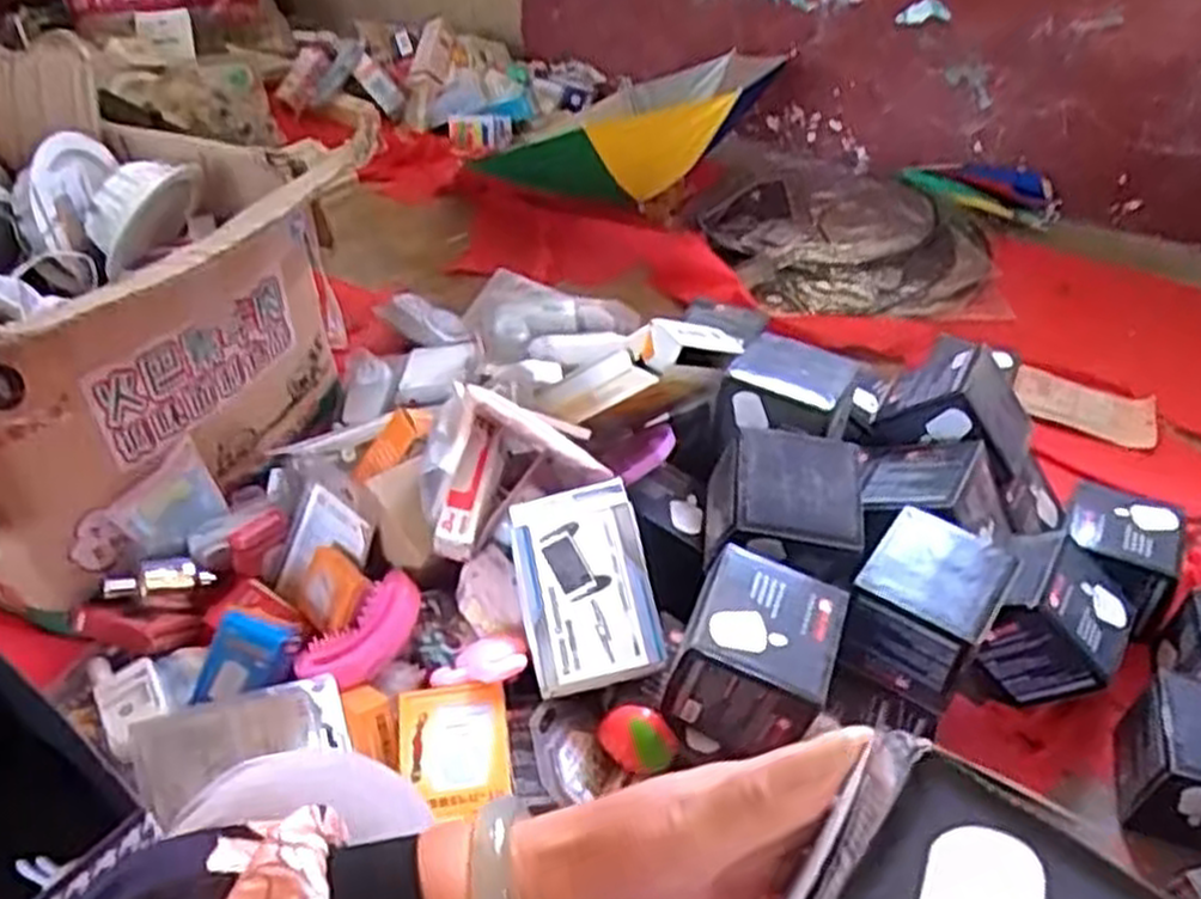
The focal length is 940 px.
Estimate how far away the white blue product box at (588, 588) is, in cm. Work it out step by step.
Edges: (560, 491), (606, 687)
Real size ~ 18.2 cm
Size in pixels = sqrt((606 - 560)**2 + (687 - 491)**2) = 201 px
Distance from the camera = focal length * real size / size in pixels = 940 * 18.2 / 201 = 85.1 cm
